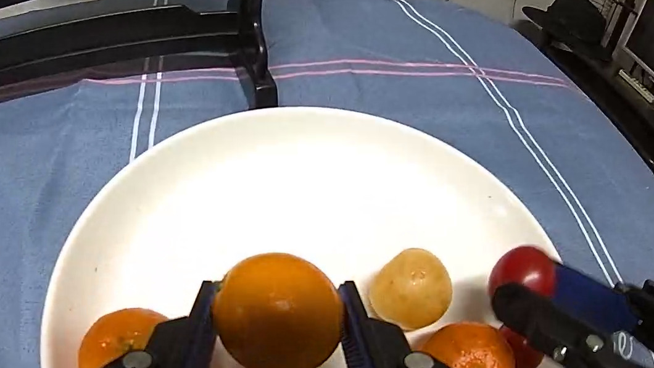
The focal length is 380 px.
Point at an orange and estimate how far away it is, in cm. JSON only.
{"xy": [274, 309], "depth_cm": 9.3}
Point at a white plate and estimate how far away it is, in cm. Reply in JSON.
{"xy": [339, 189], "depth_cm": 21.6}
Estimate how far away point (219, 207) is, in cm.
19.9
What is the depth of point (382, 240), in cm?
19.9
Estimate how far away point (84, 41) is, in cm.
25.4
